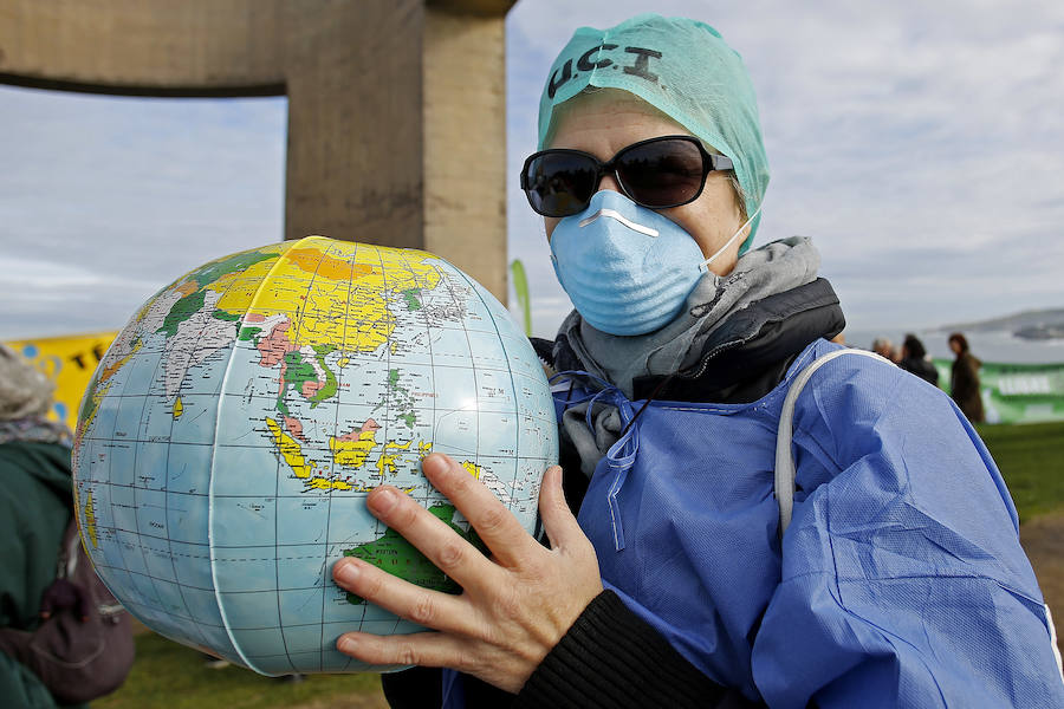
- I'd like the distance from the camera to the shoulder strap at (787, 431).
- approx. 0.547m
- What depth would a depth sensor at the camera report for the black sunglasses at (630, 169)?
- approx. 0.631m
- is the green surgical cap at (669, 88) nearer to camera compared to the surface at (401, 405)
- no
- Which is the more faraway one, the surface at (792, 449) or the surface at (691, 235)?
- the surface at (691, 235)
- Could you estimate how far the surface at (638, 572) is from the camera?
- approx. 0.560m
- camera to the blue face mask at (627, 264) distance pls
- approx. 0.624m
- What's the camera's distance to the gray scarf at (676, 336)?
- approx. 0.627m
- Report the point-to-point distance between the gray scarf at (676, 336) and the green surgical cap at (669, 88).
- approx. 0.168m
